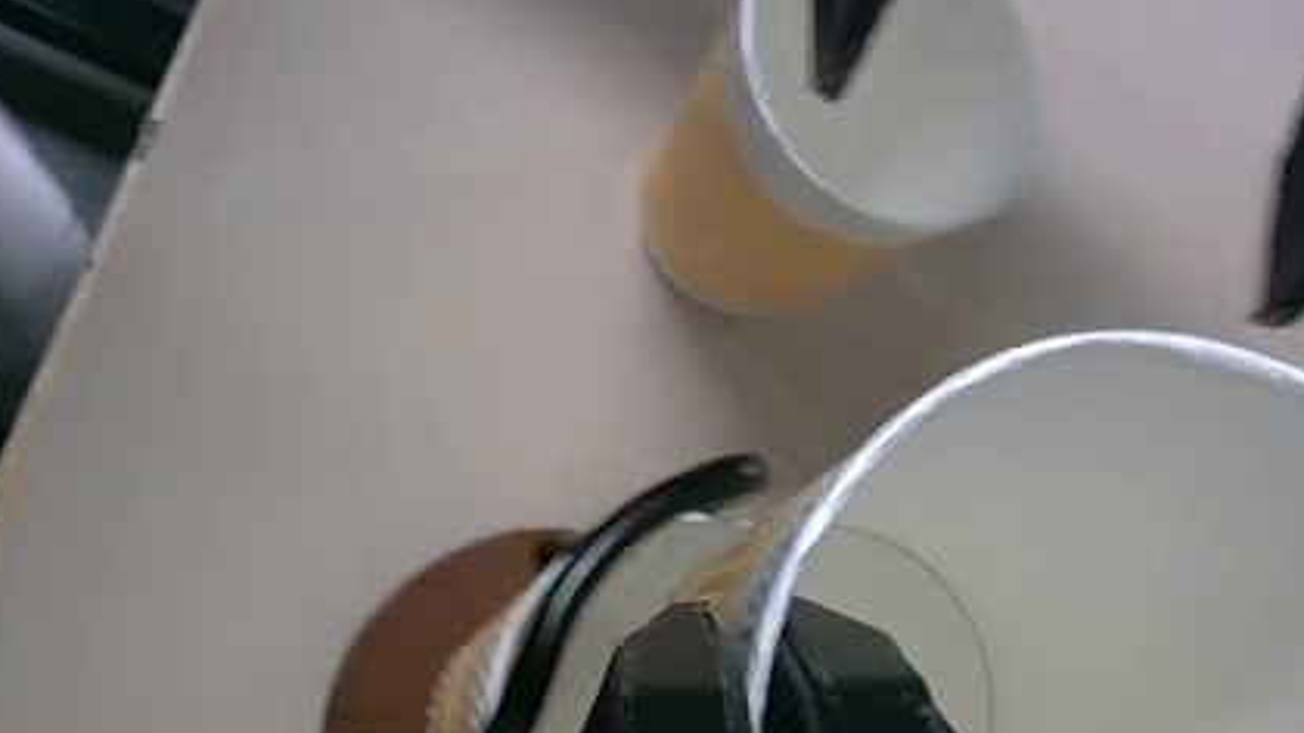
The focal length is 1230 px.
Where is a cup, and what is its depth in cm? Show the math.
Pixel: (780, 187)
Edge pixels: (708, 59), (1005, 208)
Span in pixels = sqrt((1005 - 708)^2 + (208 - 59)^2) = 332 px
Physical span ≈ 6.9 cm
Distance = focal length * physical span / span in pixels = 1230 * 6.9 / 332 = 25.6 cm
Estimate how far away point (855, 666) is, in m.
0.08
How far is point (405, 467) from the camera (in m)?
0.29
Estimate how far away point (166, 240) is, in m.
0.28
